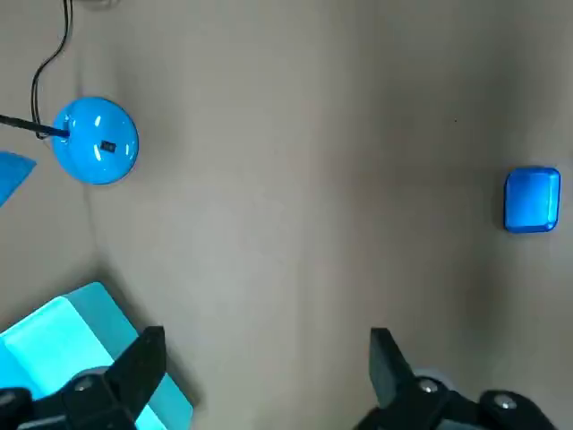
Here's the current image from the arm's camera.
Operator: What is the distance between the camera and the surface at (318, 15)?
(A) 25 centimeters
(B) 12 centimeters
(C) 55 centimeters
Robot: C
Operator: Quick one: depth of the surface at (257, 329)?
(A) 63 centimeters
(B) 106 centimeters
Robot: A
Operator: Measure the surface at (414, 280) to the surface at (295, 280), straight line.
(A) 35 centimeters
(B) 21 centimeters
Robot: B
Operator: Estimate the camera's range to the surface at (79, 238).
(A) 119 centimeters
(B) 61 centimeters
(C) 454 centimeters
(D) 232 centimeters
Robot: B
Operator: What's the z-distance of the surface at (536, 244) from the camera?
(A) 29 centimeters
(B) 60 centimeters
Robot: B
